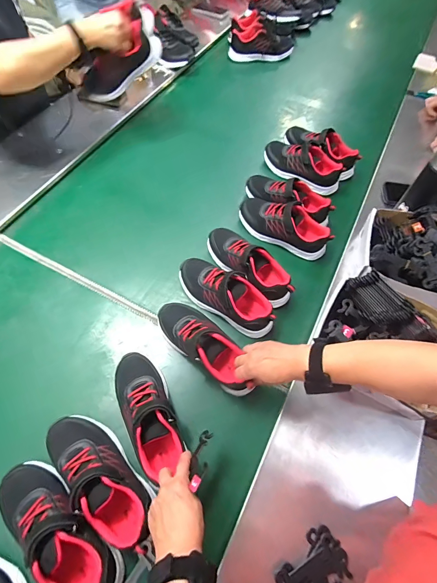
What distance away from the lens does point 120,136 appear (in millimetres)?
958

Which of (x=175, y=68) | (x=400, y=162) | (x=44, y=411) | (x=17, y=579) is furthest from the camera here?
(x=400, y=162)

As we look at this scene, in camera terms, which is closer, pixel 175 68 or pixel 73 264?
pixel 73 264

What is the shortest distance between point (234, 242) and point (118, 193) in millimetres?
408

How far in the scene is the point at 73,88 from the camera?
1056 millimetres

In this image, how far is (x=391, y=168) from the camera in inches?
48.37

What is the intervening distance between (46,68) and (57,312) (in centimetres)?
57.2

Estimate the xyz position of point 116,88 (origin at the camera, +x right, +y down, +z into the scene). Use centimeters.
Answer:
(-29.2, -58.0, 85.2)

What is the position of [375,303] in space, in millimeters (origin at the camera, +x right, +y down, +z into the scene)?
(291, 22, 551)

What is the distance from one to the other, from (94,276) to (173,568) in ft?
1.873

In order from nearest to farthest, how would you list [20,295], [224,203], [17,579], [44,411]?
[17,579]
[44,411]
[20,295]
[224,203]

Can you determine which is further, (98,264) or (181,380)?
(98,264)

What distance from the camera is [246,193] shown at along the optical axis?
2.739 ft

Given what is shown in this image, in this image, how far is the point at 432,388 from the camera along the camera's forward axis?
13.04 inches

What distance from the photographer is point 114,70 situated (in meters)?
0.814

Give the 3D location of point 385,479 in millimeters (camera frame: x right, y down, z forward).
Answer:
(293, 329, 520)

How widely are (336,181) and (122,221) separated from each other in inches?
23.98

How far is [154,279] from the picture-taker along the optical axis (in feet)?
2.335

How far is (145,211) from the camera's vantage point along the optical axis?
2.753 feet

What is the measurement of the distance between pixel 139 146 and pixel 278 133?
45.2 cm

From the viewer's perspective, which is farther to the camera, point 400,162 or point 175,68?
point 400,162

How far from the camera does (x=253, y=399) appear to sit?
0.588m

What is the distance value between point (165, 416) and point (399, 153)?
4.519 feet
